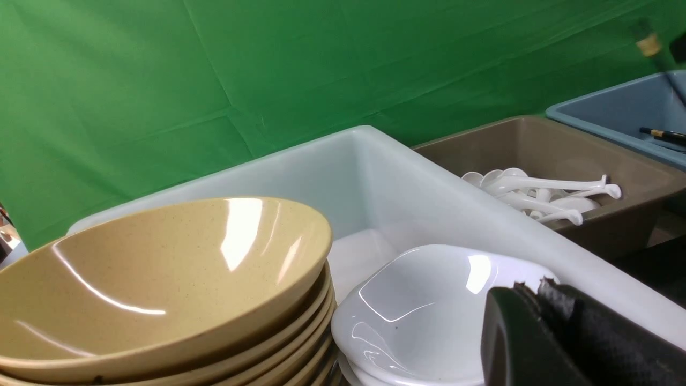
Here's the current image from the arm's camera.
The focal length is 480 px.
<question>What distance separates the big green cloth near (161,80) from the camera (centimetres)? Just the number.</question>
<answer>60.3</answer>
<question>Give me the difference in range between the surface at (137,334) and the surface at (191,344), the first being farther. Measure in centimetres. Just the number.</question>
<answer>11.5</answer>
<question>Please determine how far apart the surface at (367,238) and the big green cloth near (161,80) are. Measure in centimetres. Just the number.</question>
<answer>33.6</answer>
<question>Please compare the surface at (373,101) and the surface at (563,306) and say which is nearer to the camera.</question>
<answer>surface at (563,306)</answer>
